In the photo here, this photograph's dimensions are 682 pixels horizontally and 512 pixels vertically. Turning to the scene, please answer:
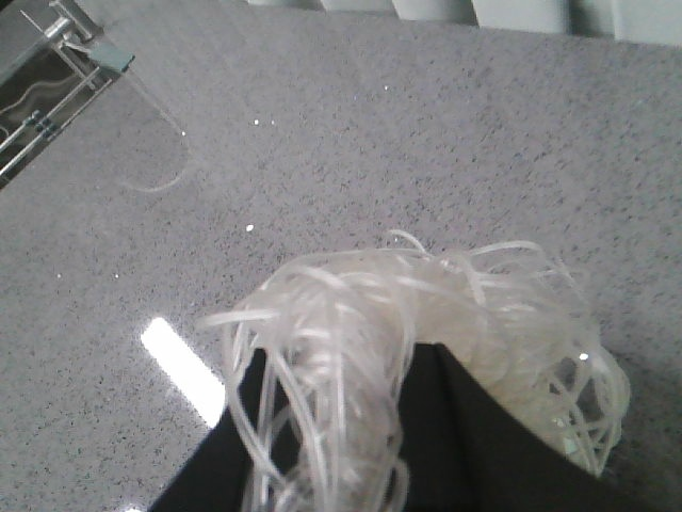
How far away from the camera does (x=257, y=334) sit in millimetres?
113

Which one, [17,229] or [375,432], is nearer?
[375,432]

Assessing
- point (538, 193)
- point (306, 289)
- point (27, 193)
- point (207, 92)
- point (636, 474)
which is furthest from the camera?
point (27, 193)

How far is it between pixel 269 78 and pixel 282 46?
0.201 ft

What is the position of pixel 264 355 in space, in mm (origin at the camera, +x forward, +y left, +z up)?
(105, 15, -22)

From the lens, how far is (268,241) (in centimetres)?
47.5

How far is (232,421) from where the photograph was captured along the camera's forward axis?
0.086 m

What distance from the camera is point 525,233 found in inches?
14.15

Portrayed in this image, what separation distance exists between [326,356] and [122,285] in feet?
1.597

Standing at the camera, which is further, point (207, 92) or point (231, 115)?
point (207, 92)

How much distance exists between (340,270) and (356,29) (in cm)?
55.3

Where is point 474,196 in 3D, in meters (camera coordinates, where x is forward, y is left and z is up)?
(0.398, -0.104, 0.035)

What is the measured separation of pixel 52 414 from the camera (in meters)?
0.474

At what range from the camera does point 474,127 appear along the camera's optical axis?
1.442 feet

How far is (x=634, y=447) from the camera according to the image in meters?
0.260

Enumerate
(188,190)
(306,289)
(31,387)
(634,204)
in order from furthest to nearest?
1. (188,190)
2. (31,387)
3. (634,204)
4. (306,289)

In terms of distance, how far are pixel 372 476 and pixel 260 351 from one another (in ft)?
0.108

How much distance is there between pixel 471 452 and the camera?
77 millimetres

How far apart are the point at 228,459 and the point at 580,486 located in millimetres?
47

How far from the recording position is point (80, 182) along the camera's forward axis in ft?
2.358

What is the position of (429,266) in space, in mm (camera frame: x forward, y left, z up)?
(139, -25, -6)

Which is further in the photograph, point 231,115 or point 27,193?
point 27,193

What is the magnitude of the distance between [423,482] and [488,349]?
0.244 ft
